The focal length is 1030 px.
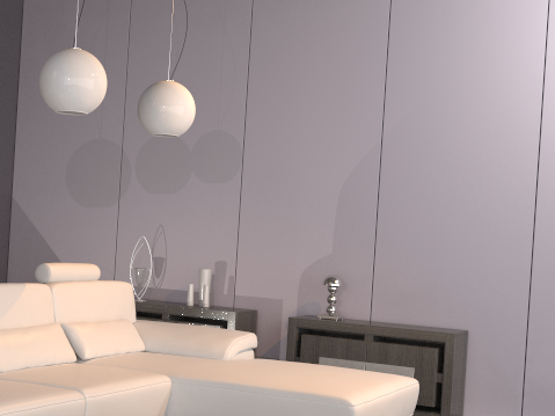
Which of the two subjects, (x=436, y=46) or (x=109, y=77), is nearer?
(x=436, y=46)

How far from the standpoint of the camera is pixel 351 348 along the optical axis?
254 inches

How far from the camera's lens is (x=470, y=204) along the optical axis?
262 inches

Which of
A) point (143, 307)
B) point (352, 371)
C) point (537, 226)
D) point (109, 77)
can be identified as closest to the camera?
point (352, 371)

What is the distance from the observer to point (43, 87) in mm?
4499

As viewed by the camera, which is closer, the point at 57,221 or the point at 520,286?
the point at 520,286

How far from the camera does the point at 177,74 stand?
7.51 m

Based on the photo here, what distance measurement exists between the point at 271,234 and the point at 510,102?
1800mm

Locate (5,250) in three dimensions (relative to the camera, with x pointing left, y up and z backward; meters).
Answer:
(2.16, -0.34, -7.99)

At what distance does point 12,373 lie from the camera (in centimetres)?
432

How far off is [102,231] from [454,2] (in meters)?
3.01

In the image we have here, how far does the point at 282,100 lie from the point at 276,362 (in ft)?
7.88

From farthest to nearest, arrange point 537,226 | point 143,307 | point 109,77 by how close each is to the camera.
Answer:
1. point 109,77
2. point 143,307
3. point 537,226

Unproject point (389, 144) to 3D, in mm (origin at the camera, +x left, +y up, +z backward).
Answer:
(-734, 417, -6882)

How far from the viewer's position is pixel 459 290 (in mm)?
6654

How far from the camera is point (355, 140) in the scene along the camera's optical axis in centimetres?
697

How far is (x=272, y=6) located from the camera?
23.8 ft

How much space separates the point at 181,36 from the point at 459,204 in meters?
2.38

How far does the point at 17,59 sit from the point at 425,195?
3.46m

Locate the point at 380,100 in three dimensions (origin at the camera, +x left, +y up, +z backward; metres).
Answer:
(-0.68, 0.71, -6.92)

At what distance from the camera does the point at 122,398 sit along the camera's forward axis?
427cm

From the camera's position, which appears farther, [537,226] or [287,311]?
[287,311]

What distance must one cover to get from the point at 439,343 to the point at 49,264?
2.67 m
